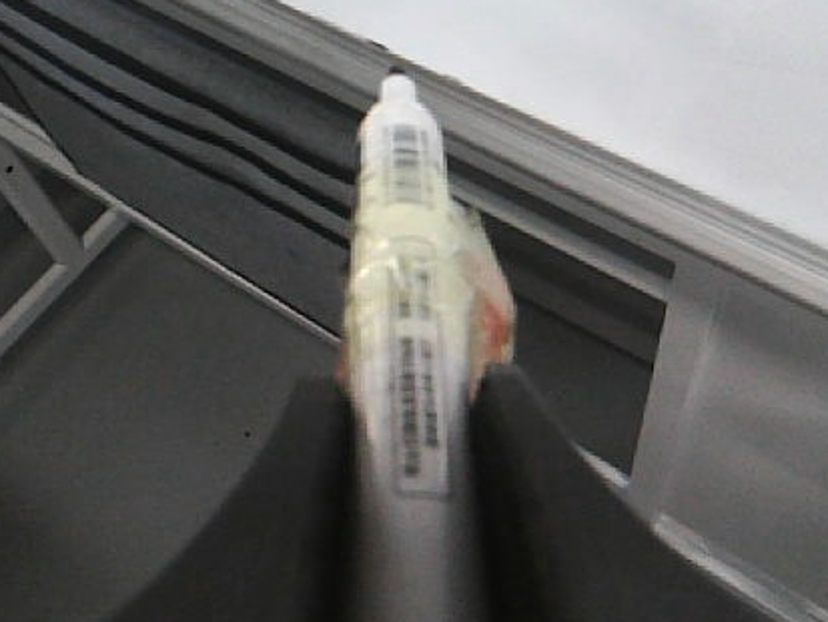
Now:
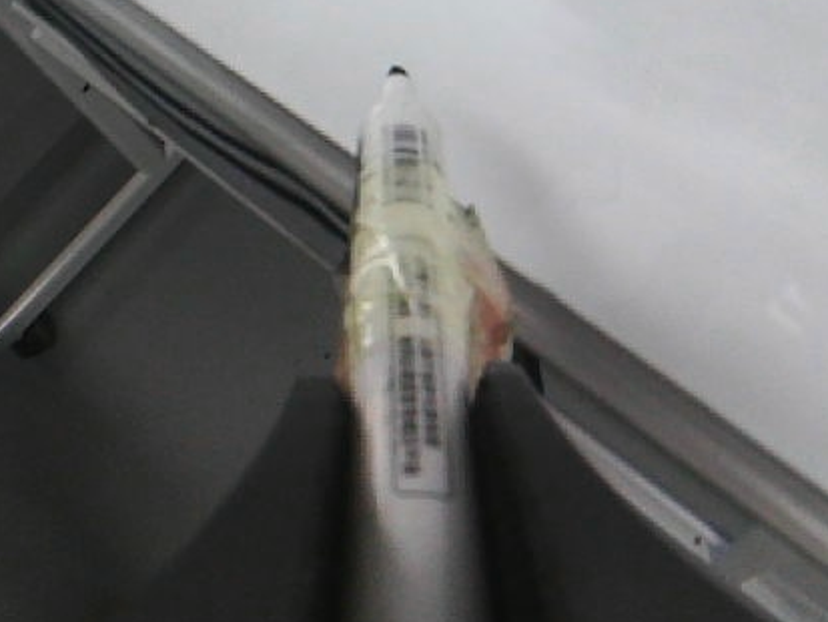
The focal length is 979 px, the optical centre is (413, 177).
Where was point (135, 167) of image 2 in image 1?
[53, 258]
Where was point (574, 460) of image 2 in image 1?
on the gripper
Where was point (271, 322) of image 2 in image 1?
[191, 404]
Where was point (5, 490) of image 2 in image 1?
out of view
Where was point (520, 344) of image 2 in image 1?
hidden
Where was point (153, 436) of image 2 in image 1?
[68, 528]
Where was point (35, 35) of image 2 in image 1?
out of view
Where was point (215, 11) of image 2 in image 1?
out of view
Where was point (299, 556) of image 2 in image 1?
on the gripper
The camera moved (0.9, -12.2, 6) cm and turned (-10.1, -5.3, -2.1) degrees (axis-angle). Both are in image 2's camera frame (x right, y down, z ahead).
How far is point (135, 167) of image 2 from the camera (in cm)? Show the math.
In image 1: (53, 258)
Lens distortion: small
With the camera's turn undone = (53, 258) rotated by (10.1, 5.3, 2.1) degrees = (153, 74)
Parallax in y = 74 − 167 = -93 px
Pixels from centre = 74 − 177 = -103 px
Depth = (focal length × move down − pixels from centre × move ahead) / parallax = (979 × (-12.2) − (-103) × 6) / (-93) = (-11943.8 − (-618)) / (-93) = -11325.8 / (-93) = 121.8 cm
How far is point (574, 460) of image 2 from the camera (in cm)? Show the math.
In image 1: it moves with the camera, so can't triangulate
Depth ≈ 9.1 cm
